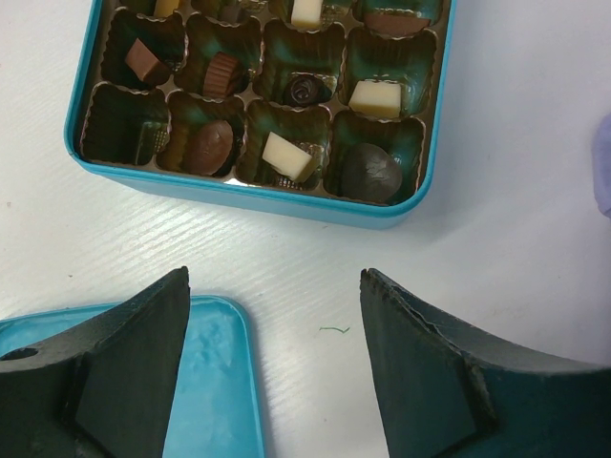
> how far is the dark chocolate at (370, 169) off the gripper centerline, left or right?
right 5 cm
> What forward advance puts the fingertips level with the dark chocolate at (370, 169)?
8 cm
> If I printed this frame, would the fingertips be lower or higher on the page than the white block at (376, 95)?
lower
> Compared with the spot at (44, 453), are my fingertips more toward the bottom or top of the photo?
top
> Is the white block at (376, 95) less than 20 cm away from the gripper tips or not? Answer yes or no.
yes
